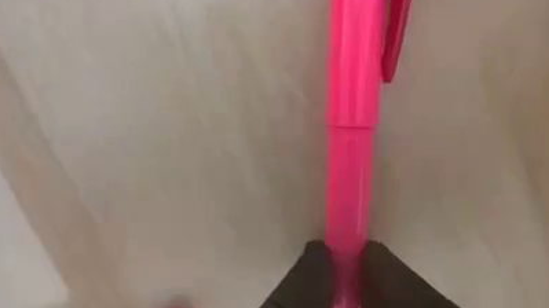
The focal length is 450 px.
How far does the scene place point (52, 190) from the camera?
0.109 metres

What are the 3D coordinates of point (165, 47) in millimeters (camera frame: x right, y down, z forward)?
(-24, -24, 103)

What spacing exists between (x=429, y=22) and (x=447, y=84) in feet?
0.049

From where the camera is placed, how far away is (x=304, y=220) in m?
0.111

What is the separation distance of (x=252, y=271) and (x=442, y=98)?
6.4cm

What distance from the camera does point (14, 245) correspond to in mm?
112

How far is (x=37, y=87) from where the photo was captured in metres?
0.105

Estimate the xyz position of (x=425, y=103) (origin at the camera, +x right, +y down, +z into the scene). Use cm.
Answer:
(3.7, -1.2, 10.7)

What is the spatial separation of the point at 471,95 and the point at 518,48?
1.5 centimetres

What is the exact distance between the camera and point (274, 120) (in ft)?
0.350

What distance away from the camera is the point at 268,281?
0.114m

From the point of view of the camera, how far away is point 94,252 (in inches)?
4.42

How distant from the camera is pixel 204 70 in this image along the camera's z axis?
0.104 meters

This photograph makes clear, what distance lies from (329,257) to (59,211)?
0.218 ft

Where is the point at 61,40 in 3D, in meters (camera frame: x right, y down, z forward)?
(-0.047, -0.025, 0.103)

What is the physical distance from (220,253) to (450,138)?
6.4 cm

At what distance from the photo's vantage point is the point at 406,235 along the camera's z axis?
0.368ft

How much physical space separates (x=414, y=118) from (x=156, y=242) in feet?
0.232
